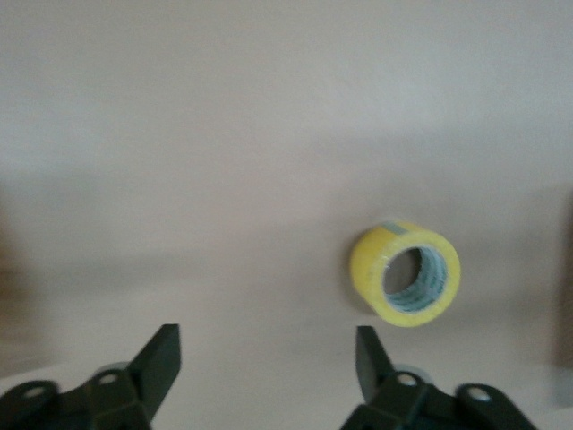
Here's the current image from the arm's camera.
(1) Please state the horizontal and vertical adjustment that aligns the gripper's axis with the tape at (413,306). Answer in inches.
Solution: 5.9 inches right; 2.2 inches down
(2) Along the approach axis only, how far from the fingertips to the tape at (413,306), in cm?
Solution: 21.9 centimetres
